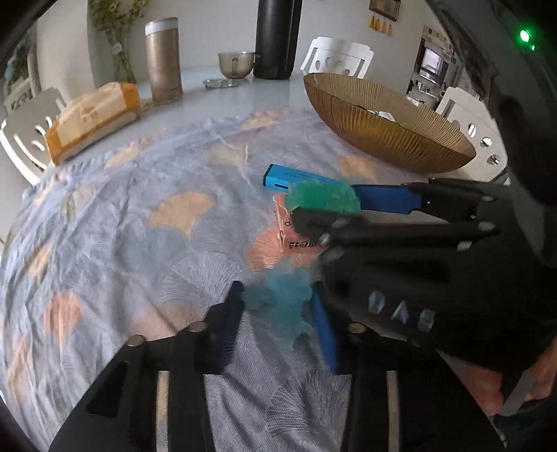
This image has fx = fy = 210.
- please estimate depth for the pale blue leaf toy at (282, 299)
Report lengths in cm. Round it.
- 11 centimeters.
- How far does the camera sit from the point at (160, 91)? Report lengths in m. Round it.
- 0.32 meters.
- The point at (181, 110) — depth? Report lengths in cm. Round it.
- 31 centimeters.
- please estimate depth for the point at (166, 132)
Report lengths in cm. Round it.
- 25 centimeters.
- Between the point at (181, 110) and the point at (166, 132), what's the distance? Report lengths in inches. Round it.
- 4 inches.
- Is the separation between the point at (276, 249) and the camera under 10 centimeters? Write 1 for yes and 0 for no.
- 0
